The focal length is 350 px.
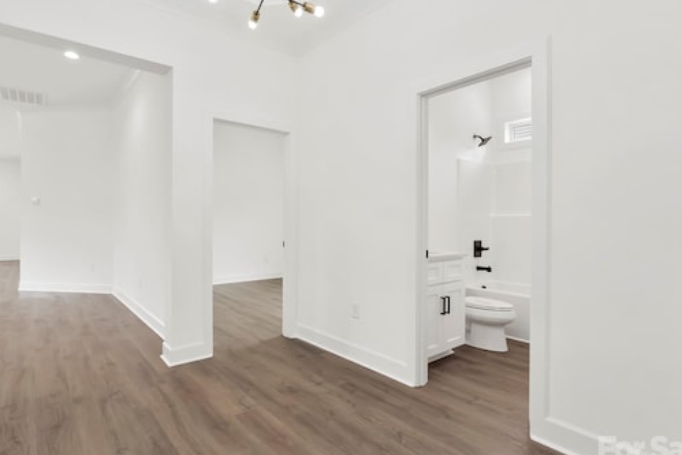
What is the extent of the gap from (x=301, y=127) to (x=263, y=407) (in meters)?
2.65

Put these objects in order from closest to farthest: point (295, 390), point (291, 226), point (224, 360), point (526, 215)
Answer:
point (295, 390), point (224, 360), point (291, 226), point (526, 215)

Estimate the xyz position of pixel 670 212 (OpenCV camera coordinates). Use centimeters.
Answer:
(143, -7, 171)

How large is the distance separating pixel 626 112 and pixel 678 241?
0.62 m

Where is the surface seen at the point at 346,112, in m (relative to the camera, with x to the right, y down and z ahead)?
(0.03, -1.04, 3.15)

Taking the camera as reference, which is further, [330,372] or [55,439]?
[330,372]

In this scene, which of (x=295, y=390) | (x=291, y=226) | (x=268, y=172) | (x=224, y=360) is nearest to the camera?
(x=295, y=390)

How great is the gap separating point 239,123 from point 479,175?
116 inches

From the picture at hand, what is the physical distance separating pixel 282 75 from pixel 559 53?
8.10 feet

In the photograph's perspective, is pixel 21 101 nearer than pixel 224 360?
No

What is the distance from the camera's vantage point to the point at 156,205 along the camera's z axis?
364 centimetres

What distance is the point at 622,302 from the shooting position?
183cm

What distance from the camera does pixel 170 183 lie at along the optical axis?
2998 millimetres

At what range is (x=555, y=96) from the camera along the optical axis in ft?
6.59

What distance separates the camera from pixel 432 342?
309 cm

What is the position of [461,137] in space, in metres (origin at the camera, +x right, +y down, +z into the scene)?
(1.37, -1.06, 4.25)

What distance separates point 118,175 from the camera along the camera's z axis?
5073mm

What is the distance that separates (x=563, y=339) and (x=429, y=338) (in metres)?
1.19

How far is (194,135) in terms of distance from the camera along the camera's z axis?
289 cm

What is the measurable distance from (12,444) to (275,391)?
1.50 meters

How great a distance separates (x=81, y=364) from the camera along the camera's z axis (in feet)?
8.85

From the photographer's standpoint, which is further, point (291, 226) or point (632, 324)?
point (291, 226)

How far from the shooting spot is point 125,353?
9.74 feet
